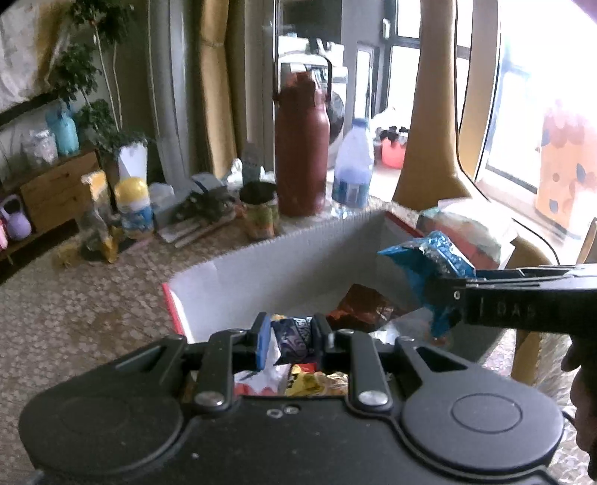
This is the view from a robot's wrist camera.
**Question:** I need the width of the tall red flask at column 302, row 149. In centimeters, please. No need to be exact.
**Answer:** 10 centimeters

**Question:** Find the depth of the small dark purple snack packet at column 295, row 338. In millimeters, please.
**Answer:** 134 millimeters

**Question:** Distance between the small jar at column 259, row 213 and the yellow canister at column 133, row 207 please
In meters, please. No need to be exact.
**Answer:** 0.22 meters

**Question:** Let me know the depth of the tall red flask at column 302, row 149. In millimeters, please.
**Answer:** 450 millimeters

